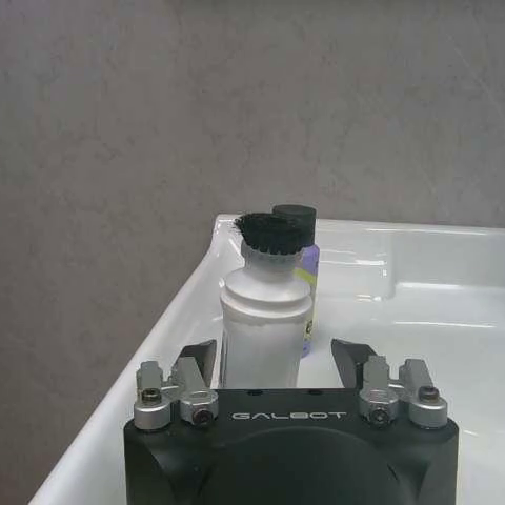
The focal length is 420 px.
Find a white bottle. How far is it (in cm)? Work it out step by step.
Location: (265, 300)
Endpoints: (223, 314), (309, 315)
Size in pixels = √((309 − 223)² + (315 − 314)²) = 86 px
Real size ≈ 3.7 cm
Depth = focal length × real size ÷ size in pixels = 420 × 3.7 ÷ 86 = 18.1 cm
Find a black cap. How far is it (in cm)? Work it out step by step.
Location: (275, 234)
Endpoints: (242, 233), (303, 233)
Size in pixels = 303 − 242 = 61 px
Real size ≈ 2.5 cm
Depth = focal length × real size ÷ size in pixels = 420 × 2.5 ÷ 61 = 17.2 cm
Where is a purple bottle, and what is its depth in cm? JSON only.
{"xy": [309, 270], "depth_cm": 32.2}
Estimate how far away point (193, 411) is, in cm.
12.4
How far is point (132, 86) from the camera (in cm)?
49.8
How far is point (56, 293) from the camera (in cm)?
60.5
